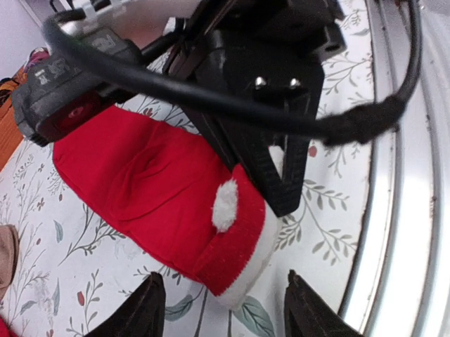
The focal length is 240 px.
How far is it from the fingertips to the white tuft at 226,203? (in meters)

Around 0.036 m.

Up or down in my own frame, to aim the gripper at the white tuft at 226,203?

Up.

